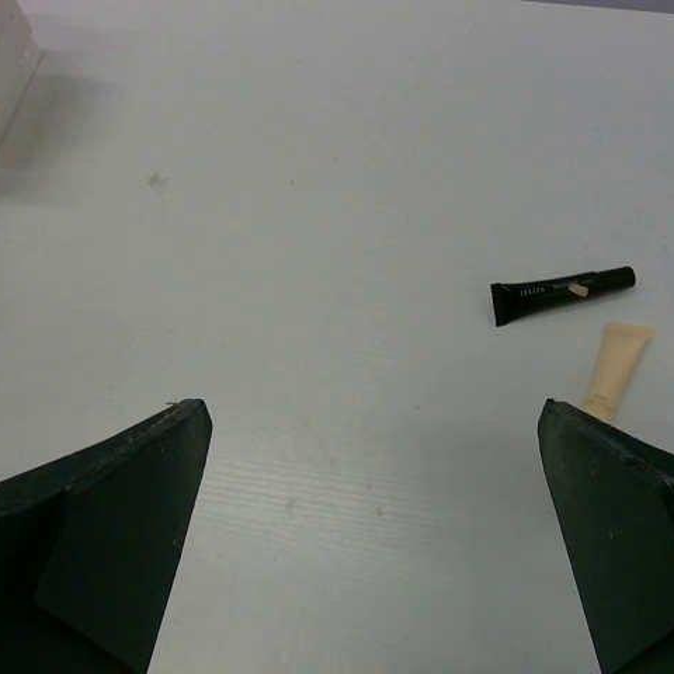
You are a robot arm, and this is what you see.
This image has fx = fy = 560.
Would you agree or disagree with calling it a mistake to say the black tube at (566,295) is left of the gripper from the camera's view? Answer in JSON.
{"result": "agree"}

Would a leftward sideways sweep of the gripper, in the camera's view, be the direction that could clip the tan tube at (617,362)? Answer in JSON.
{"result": "no"}

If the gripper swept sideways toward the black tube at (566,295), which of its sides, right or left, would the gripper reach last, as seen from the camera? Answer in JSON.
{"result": "right"}

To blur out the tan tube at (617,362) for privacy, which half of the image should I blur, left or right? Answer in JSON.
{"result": "right"}

